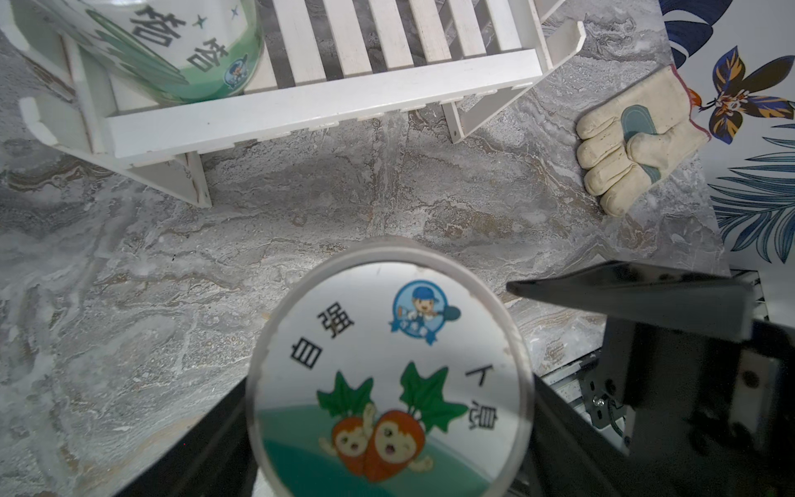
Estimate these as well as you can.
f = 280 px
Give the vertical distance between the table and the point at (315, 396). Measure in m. Its height is 0.219 meters.
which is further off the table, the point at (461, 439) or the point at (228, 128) It's the point at (461, 439).
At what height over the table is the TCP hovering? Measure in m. The drop is 0.208 meters.
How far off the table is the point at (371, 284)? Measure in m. It's 0.224 meters up.
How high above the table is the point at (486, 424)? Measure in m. Its height is 0.231 meters.
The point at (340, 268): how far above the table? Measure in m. Its height is 0.223 meters.
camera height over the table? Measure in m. It's 0.304 meters up.
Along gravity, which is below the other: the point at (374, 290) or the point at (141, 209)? It's the point at (141, 209).
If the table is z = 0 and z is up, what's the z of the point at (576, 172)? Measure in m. Its height is 0.000 meters.
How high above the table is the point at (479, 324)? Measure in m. It's 0.231 meters up.
